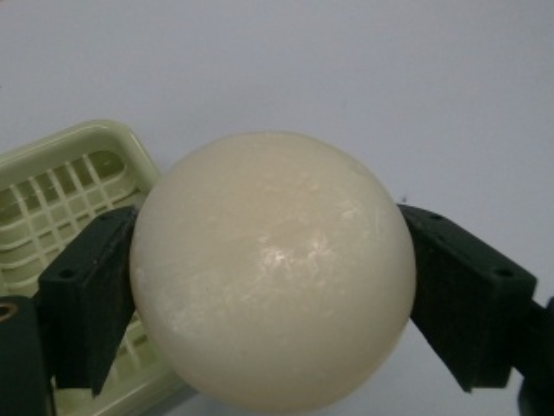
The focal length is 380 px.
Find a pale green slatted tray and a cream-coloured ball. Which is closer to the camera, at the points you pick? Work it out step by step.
Pale green slatted tray: pixel (26, 198), depth ≈ 17.5 cm
Cream-coloured ball: pixel (274, 260), depth ≈ 7.2 cm
Comparison: 7.2 < 17.5
Closer: cream-coloured ball
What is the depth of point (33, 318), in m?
0.06
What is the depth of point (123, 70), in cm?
24.1
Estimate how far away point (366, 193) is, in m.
0.08
